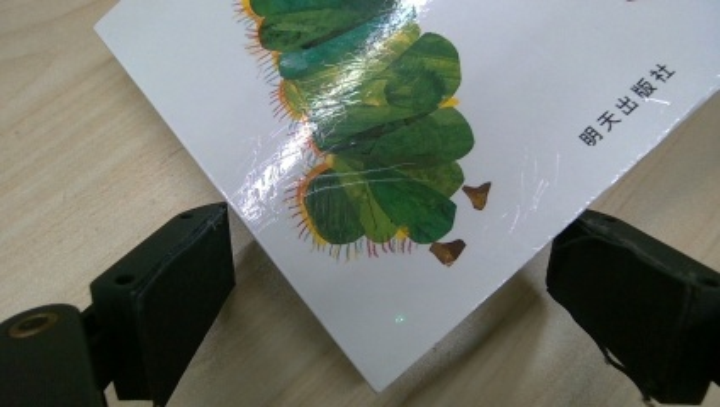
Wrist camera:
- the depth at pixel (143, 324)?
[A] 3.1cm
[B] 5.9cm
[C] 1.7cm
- [B]
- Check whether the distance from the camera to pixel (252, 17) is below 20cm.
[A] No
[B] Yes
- [B]
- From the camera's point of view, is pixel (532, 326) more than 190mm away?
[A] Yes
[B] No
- [B]
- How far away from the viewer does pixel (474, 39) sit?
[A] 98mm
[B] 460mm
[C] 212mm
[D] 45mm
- [A]
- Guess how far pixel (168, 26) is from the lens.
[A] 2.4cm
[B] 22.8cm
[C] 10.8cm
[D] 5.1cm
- [C]
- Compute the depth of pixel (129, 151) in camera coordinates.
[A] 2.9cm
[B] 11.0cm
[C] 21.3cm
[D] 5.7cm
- [B]
